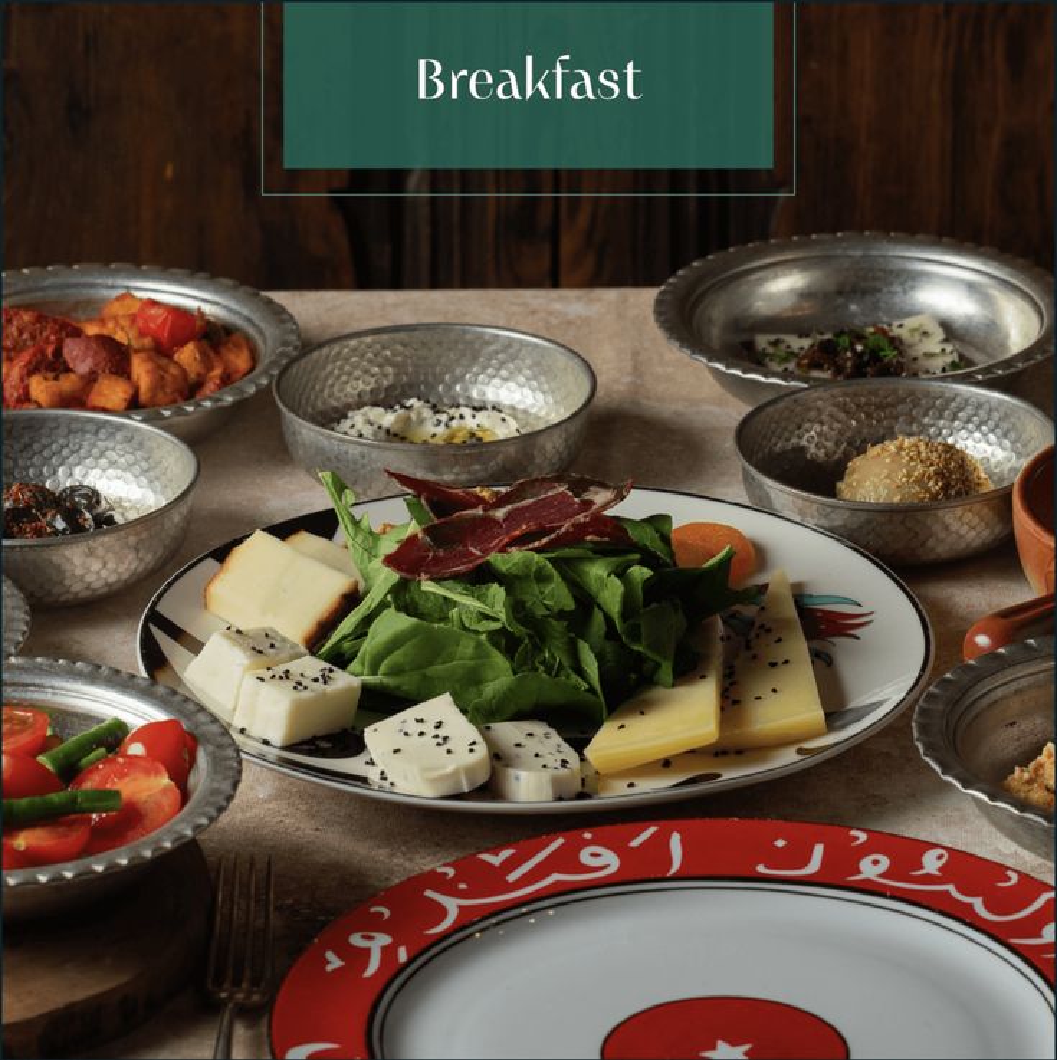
how long the hammered silver bowl at <445, 381> is? The estimated length of the hammered silver bowl at <445, 381> is 0.140 meters.
the depth at the white oval plate at <817, 570>? Looking through the camera, the white oval plate at <817, 570> is about 0.987 meters away.
For this image, determine the depth of the metal fork at <240, 942>. The image puts the metal fork at <240, 942> at a depth of 0.773 meters.
As seen in the photo, which lies farther from the camera: the yellow cheese wedge at <771, 679> or the hammered silver bowl at <445, 381>? When the yellow cheese wedge at <771, 679> and the hammered silver bowl at <445, 381> are compared by camera distance, the farther is the hammered silver bowl.
how far away is the cured meat slice at <506, 524> from the camera in this shot The estimated depth of the cured meat slice at <506, 524> from the camera is 0.914 meters.
